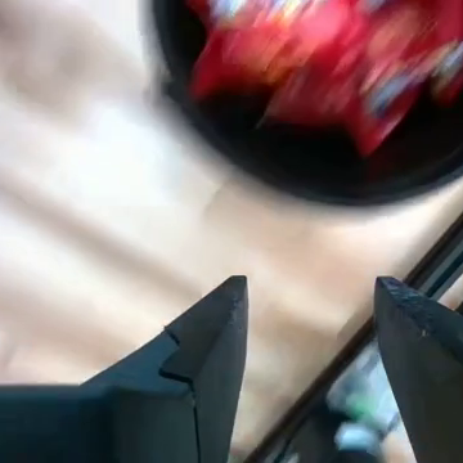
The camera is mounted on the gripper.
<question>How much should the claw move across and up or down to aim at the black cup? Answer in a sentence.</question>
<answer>The sideways and vertical offset from the gripper's axis to the black cup is 0.001m left and 0.019m up.</answer>
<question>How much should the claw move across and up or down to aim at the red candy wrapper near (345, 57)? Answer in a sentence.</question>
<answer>The sideways and vertical offset from the gripper's axis to the red candy wrapper near (345, 57) is 0.017m right and 0.062m up.</answer>
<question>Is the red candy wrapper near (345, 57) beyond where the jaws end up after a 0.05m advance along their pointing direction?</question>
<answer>yes</answer>
